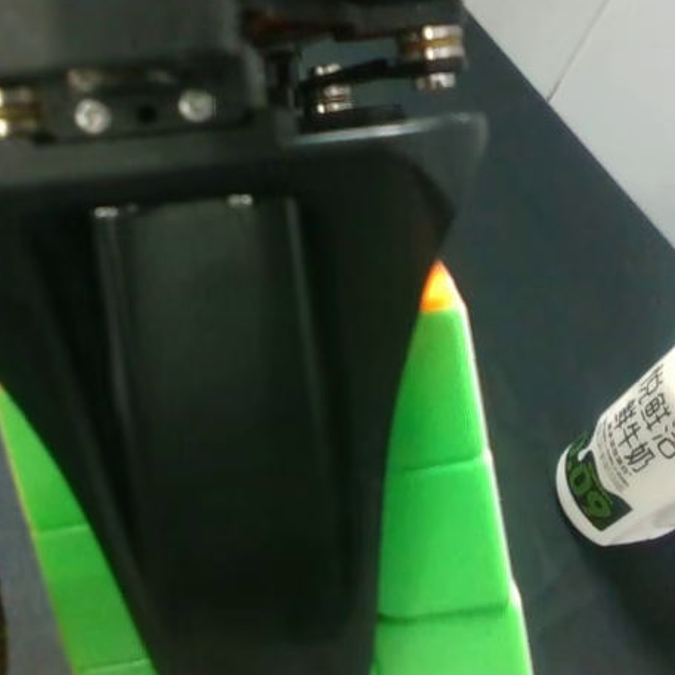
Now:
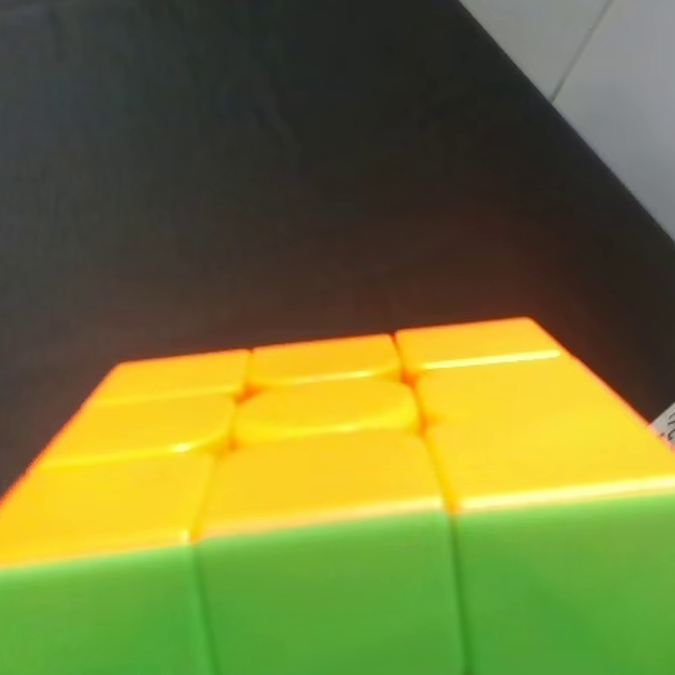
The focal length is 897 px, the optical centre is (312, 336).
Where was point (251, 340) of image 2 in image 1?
hidden
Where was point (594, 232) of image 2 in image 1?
[586, 223]
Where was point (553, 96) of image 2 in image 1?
[549, 96]
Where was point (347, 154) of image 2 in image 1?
hidden
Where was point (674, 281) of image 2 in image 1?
[659, 268]
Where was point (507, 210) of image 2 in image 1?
[505, 202]
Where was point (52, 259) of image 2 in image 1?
hidden
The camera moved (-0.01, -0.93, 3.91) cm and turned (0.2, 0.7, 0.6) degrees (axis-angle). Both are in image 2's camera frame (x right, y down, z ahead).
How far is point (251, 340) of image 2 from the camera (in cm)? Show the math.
Match in image 1: hidden, so can't triangulate
Depth by eye ~ 38.3 cm
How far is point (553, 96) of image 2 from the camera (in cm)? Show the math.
Match in image 1: (549, 96)
Lens distortion: small
With the camera's turn undone = (549, 96) rotated by (-0.2, -0.7, -0.6) degrees = (535, 98)
Disparity in x = 535 - 553 = -18 px
Pixels from centre = 535 - 312 = 223 px
Depth = (focal length * move right - pixels from centre * move ahead) / disparity = (897 * (-0.01) - 223 * 3.91) / (-18) = (-8.97 - 871.93) / (-18) = -880.9 / (-18) = 48.9 cm
